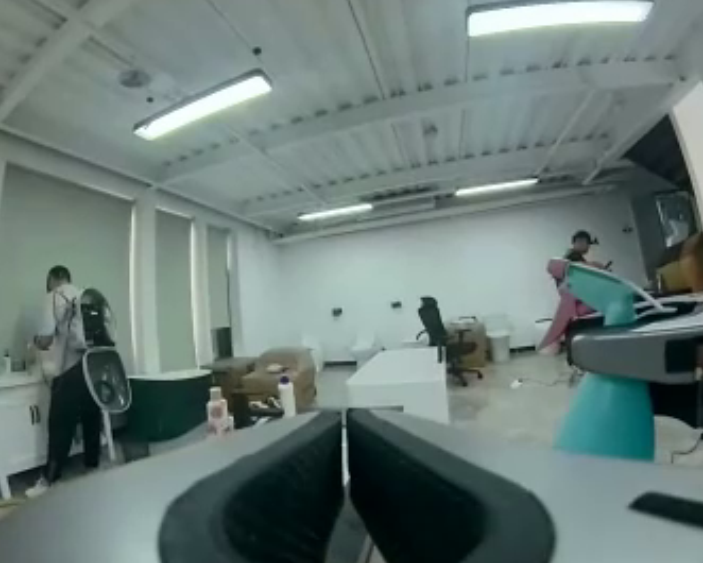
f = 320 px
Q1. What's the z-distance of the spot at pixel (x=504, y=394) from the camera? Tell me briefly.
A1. Depth: 3.30m.

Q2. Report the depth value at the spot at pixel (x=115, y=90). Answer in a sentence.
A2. That's 1.82m.

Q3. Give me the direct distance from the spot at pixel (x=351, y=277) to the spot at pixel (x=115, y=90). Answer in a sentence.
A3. The distance is about 4.05m.

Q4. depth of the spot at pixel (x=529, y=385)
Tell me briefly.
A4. About 3.37m.

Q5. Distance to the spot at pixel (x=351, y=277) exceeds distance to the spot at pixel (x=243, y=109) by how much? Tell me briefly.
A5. 2.76m.

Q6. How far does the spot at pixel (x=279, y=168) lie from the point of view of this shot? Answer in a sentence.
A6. The depth is 3.51m.

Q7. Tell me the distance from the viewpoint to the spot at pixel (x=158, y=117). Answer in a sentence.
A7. The spot at pixel (x=158, y=117) sits about 1.86m away.

